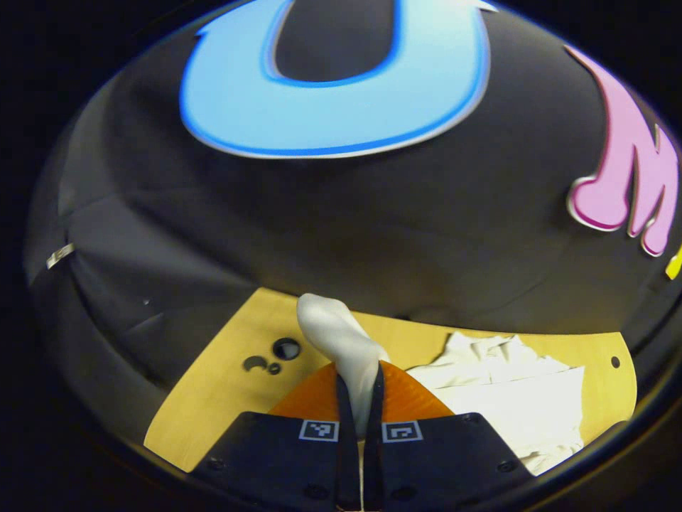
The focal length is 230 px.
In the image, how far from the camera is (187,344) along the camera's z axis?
1.572 feet

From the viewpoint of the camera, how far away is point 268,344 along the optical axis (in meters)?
0.368

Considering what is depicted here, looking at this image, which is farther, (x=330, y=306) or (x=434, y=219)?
(x=434, y=219)

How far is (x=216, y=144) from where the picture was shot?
180 mm

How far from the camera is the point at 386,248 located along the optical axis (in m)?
0.257

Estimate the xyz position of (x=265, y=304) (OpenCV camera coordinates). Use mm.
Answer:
(-164, 116, 459)

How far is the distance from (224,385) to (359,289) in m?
0.296

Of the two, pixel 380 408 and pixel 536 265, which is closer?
pixel 380 408

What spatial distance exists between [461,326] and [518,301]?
140 millimetres

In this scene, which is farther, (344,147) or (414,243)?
(414,243)

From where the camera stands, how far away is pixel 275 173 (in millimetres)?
217

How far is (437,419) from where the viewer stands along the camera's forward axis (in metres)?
0.058

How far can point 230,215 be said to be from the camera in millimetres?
285

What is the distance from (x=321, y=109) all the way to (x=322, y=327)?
19.4cm

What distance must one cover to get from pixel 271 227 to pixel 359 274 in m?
0.140

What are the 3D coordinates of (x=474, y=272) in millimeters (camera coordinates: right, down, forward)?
(162, 22, 242)

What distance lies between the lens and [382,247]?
25.8cm
